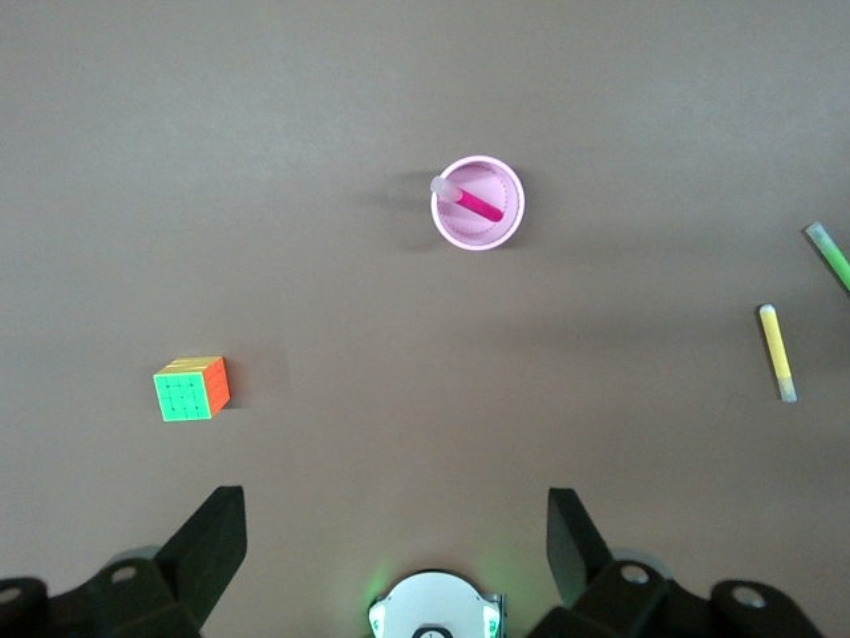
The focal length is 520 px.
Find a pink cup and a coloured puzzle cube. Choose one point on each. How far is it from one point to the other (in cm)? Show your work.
Pink cup: at (482, 176), depth ≈ 56.2 cm
Coloured puzzle cube: at (193, 391), depth ≈ 59.7 cm
Difference in the image plane ≈ 41.1 cm
Depth difference = 59.7 - 56.2 = 3.5 cm
Total distance = √(difference in the image plane² + depth difference²) = √(41.1² + 3.5²) = 41.2 cm
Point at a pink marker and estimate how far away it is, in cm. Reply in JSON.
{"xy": [449, 192], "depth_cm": 50.0}
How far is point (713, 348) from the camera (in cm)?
62.3
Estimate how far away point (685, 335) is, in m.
0.620
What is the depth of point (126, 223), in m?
0.604
